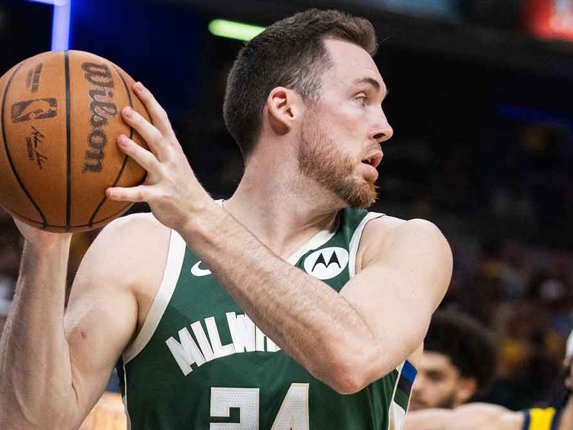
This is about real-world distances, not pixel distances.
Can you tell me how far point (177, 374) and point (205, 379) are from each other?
0.09 m

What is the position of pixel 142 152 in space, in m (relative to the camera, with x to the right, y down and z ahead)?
(-0.27, -0.12, 3.99)

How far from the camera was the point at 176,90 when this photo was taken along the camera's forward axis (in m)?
25.7

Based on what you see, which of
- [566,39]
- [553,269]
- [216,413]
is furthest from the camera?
[553,269]

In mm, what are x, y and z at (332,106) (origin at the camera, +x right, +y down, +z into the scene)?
(117, -276, 5289)

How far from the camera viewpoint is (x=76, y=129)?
4097mm

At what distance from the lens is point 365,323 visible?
4289 mm

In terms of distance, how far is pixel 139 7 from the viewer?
2454 centimetres

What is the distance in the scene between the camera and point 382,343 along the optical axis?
431 cm

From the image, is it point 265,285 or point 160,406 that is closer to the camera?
point 265,285

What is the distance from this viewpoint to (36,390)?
4.69 m

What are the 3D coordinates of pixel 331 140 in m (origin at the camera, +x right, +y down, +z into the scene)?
(0.11, -0.19, 5.27)

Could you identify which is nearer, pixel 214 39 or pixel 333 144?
pixel 333 144

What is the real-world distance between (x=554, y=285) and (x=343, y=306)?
19601 mm

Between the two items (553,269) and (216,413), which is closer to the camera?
(216,413)

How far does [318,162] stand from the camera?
5.32 meters

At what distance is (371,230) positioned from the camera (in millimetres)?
5375

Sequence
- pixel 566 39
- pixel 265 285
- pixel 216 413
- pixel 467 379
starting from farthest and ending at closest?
pixel 566 39 → pixel 467 379 → pixel 216 413 → pixel 265 285

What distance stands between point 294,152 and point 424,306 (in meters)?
0.87

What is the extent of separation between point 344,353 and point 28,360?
2.76ft

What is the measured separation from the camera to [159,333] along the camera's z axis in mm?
5074

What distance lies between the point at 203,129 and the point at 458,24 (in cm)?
642

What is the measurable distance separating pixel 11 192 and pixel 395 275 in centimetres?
98
